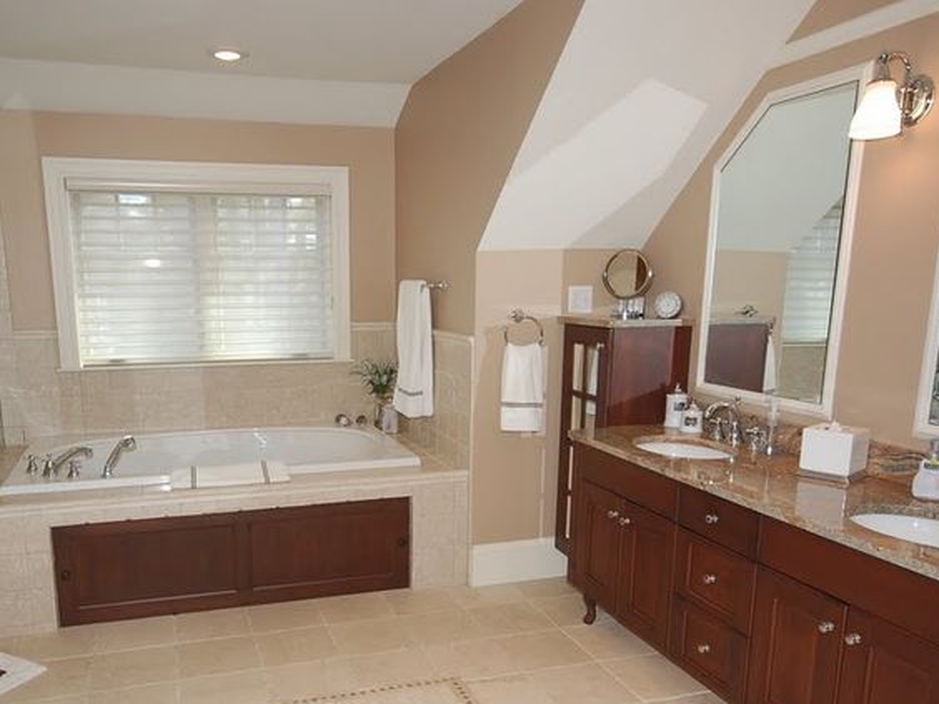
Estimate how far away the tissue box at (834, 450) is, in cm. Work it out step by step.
Edge pixels: (799, 450), (869, 450)
True size ≈ 22.7 cm
Size in pixels = 869 - 799 = 70 px
Focal length ≈ 770 px
Distance = focal length × true size / size in pixels = 770 × 22.7 / 70 = 249.7 cm
